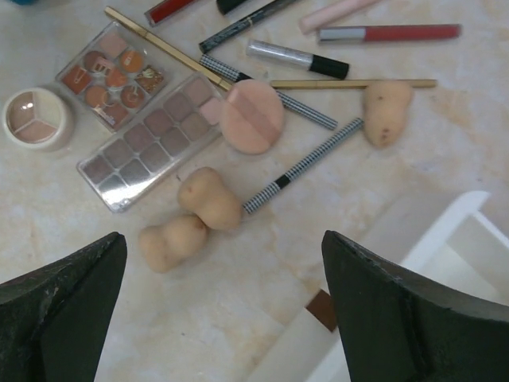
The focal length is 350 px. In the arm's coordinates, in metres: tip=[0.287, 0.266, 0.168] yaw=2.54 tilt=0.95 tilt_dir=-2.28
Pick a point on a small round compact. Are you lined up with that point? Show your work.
Small round compact: at (37, 115)
Spot straight below the gripper: (203, 230)
Offset right in the picture ≈ -0.134 m
Offset up in the picture ≈ 0.091 m
Picture right, in the arm's axes = (cos(yaw), sin(yaw)) = (cos(2.54), sin(2.54)) = (-0.824, 0.566)
Picture up, in the arm's axes = (-sin(yaw), cos(yaw)) = (-0.566, -0.824)
Move = offset right × picture right + offset up × picture up = -0.134 × (-0.824, 0.566) + 0.091 × (-0.566, -0.824) = (0.059, -0.151) m
New position = tip + move = (0.287, 0.266) + (0.059, -0.151) = (0.346, 0.115) m
Distance to move = √(0.059² + (-0.151)²) = 0.162 m
Lined up (within 0.02 m)? 0.162 ≥ 0.02, so no
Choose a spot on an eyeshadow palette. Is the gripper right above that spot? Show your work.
Eyeshadow palette: at (170, 130)
Spot straight below the gripper: (203, 230)
Offset right in the picture ≈ -0.028 m
Offset up in the picture ≈ 0.083 m
Picture right, in the arm's axes = (cos(yaw), sin(yaw)) = (cos(2.54), sin(2.54)) = (-0.824, 0.566)
Picture up, in the arm's axes = (-sin(yaw), cos(yaw)) = (-0.566, -0.824)
Move = offset right × picture right + offset up × picture up = -0.028 × (-0.824, 0.566) + 0.083 × (-0.566, -0.824) = (-0.024, -0.084) m
New position = tip + move = (0.287, 0.266) + (-0.024, -0.084) = (0.263, 0.182) m
Distance to move = √((-0.024)² + (-0.084)²) = 0.087 m
Lined up (within 0.02 m)? 0.087 ≥ 0.02, so no
